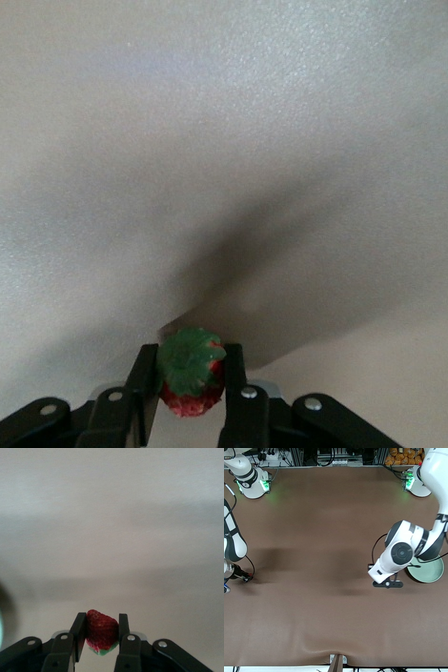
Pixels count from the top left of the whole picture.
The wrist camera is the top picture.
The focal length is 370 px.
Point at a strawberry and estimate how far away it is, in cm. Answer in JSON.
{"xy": [191, 381], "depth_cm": 13.1}
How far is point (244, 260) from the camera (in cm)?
14.5
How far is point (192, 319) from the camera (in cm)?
15.4
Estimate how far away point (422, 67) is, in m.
0.12
